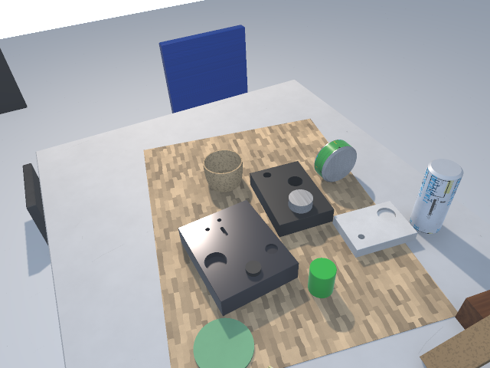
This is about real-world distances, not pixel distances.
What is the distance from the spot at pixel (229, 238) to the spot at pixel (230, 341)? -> approx. 165 mm
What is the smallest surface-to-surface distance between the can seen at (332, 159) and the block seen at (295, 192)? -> approx. 20 mm
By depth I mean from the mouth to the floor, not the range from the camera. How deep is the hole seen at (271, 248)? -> approx. 5 mm
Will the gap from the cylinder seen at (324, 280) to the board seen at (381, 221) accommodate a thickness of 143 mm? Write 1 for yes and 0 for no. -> 0
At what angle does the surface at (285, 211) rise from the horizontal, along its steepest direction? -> approx. 1°
